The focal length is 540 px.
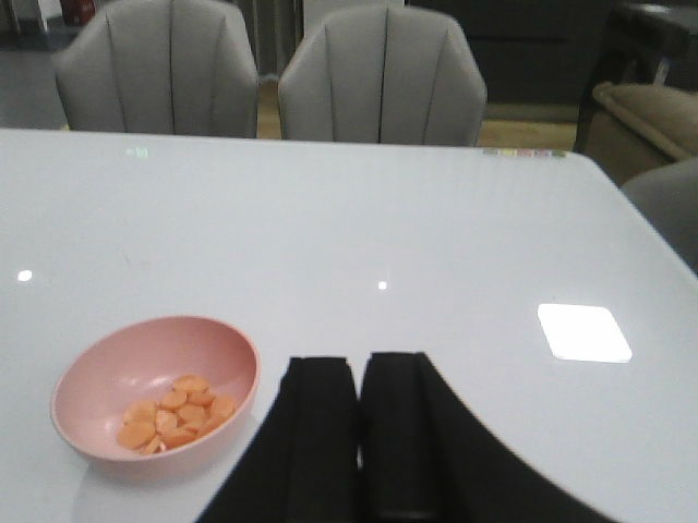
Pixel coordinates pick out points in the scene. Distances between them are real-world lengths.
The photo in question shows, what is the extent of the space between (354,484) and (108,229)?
0.635 metres

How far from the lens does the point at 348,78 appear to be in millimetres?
1281

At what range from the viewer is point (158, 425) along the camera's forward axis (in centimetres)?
39.1

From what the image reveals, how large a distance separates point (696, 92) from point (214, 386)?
5.561 ft

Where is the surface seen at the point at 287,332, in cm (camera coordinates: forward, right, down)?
(49.4, -5.4, 7.7)

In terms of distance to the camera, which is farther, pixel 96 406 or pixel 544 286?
pixel 544 286

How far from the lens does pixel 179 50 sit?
1322 mm

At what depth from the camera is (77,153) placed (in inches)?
32.89

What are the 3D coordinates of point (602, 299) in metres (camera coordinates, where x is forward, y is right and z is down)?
(0.553, 0.262, 0.051)

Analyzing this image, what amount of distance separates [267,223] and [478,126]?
2.327ft

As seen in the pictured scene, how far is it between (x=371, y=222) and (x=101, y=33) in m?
0.977

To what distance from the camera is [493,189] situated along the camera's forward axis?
0.762 metres

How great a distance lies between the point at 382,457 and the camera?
0.085 metres

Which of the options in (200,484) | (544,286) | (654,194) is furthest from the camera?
(654,194)

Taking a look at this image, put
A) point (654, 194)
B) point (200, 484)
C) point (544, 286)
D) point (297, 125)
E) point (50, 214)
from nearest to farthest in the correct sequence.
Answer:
point (200, 484)
point (544, 286)
point (50, 214)
point (654, 194)
point (297, 125)

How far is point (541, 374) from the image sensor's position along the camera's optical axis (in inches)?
18.12

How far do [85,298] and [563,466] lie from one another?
0.447m

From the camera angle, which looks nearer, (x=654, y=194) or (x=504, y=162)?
(x=654, y=194)

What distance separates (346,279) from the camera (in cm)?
57.0

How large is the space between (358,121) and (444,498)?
1.290 meters

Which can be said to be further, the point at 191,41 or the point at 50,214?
the point at 191,41

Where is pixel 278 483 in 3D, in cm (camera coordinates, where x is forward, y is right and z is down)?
(7.6, -1.0, 3.3)

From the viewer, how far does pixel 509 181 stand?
0.784 m
